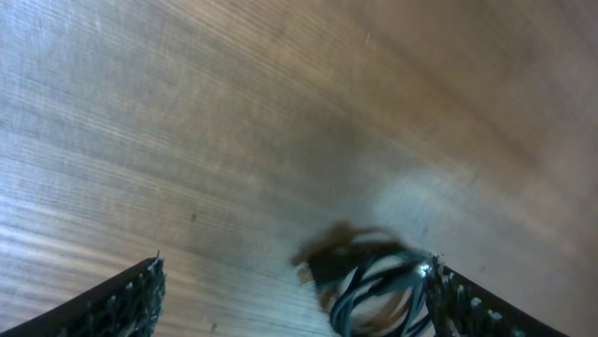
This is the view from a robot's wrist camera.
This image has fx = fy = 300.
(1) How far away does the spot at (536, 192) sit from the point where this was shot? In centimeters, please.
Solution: 29.1 centimeters
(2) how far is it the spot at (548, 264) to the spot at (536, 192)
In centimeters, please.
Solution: 10.7 centimeters
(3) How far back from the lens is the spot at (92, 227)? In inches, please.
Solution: 6.5 inches
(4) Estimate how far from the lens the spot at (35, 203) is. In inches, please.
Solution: 6.0 inches
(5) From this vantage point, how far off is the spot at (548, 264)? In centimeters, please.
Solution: 33.5 centimeters
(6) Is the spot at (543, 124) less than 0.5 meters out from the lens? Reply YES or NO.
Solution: YES
